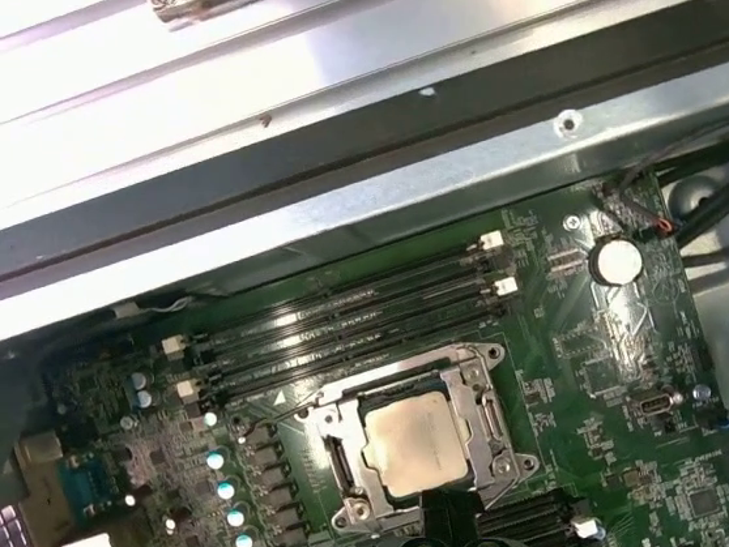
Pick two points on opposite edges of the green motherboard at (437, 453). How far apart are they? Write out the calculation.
Actual size: about 28.4 cm
Edges: (148, 528), (713, 382)
Apparent size = sqrt((713 - 148)^2 + (528 - 382)^2) = 584 px
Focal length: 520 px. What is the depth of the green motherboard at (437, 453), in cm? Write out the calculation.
Distance = focal length * actual size / apparent size = 520 * 28.4 / 584 = 25.3 cm
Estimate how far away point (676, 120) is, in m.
0.094
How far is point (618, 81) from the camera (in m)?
0.091
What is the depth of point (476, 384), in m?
0.243
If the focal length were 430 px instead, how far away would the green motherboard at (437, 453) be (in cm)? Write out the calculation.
Distance = focal length * actual size / apparent size = 430 * 28.4 / 584 = 20.9 cm
